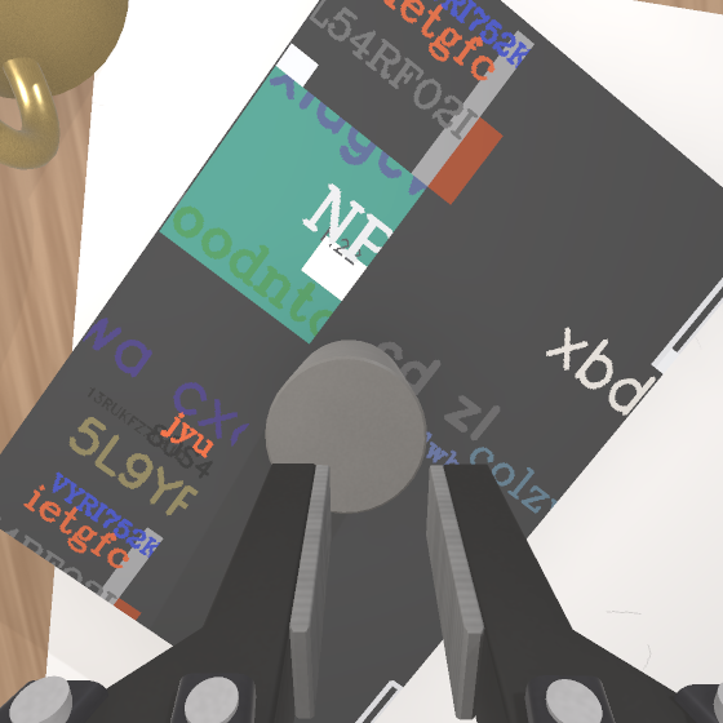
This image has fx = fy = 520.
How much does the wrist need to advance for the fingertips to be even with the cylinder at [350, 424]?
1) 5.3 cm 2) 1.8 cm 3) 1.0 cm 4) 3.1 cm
4) 3.1 cm
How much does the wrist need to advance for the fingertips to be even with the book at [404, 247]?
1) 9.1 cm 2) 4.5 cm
1) 9.1 cm
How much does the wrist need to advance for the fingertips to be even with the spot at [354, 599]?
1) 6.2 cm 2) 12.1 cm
1) 6.2 cm
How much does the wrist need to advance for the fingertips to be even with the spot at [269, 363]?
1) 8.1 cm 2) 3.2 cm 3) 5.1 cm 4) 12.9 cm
1) 8.1 cm
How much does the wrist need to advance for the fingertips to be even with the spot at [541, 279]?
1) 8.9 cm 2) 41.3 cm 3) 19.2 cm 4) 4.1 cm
1) 8.9 cm
